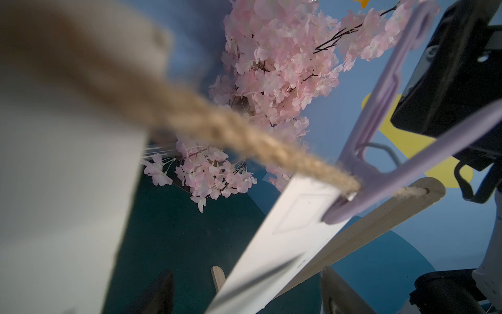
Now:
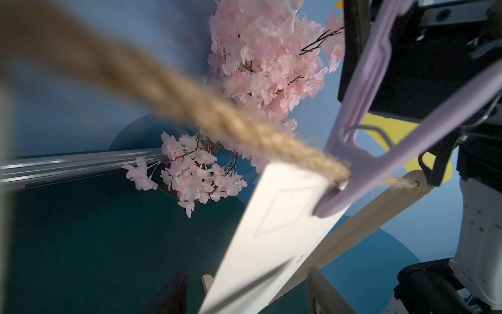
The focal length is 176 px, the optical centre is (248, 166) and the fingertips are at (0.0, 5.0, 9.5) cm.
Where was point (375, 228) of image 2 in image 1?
[383, 232]
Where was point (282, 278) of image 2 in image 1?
[290, 273]
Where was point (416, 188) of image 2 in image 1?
[424, 196]
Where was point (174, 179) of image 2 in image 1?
[188, 175]
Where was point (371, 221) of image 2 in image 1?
[378, 225]
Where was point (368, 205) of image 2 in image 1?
[376, 209]
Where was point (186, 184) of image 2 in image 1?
[199, 181]
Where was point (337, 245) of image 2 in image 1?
[344, 246]
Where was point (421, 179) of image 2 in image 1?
[431, 186]
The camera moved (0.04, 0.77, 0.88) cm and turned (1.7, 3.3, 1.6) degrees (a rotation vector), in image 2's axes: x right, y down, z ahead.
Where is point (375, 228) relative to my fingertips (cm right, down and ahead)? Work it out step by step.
In image 1: (383, 232)
Lens distortion: small
Without the rotation = (383, 232) rotated by (-1.7, -3.3, -1.6) degrees = (371, 232)
Shift in x = 371 - 375 = -4 px, too small to triangulate
Depth ≈ 21.8 cm
Right of the camera ≈ 15.8 cm
Down from the camera ≈ 7.1 cm
From the fingertips = (right, down, depth) - fingertips = (15.8, 7.1, 21.8) - (0.0, 5.0, 9.5) = (15.8, 2.1, 12.3) cm
Between the fingers? no
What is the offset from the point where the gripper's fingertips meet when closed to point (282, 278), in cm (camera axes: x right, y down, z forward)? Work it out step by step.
In image 1: (290, 273)
Lens distortion: small
Without the rotation = (290, 273) rotated by (-1.7, -3.3, -1.6) degrees = (283, 278)
Shift in x = 283 - 282 = 1 px, too small to triangulate
Depth ≈ 12.4 cm
Right of the camera ≈ 2.4 cm
Down from the camera ≈ 7.3 cm
From the fingertips = (right, down, depth) - fingertips = (2.4, 7.3, 12.4) - (0.0, 5.0, 9.5) = (2.4, 2.3, 2.9) cm
Between the fingers? no
